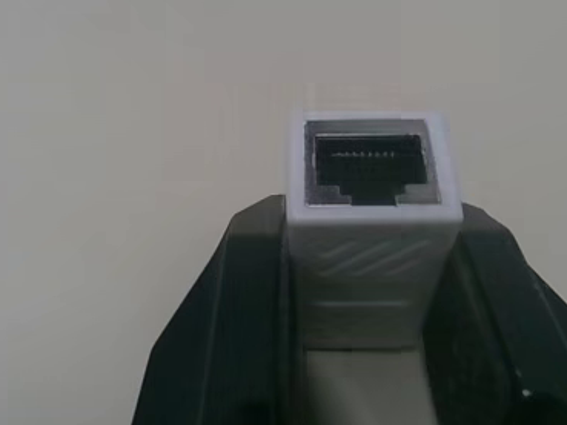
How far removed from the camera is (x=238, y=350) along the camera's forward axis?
6.3cm

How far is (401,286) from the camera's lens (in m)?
0.082

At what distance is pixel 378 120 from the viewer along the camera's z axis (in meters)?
0.076

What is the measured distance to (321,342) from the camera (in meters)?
0.090

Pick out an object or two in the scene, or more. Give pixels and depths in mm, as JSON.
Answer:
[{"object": "white coupler", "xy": [369, 198], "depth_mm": 74}]

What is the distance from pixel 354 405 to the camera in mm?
89

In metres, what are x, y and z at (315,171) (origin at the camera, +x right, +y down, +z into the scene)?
(0.004, -0.005, 0.074)

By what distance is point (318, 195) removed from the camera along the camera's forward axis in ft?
0.238

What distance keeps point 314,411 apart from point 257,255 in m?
0.029

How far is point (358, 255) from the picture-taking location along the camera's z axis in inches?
3.03

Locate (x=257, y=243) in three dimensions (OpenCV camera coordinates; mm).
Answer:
(-3, 4, 74)

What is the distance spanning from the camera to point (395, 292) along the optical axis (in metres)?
0.083
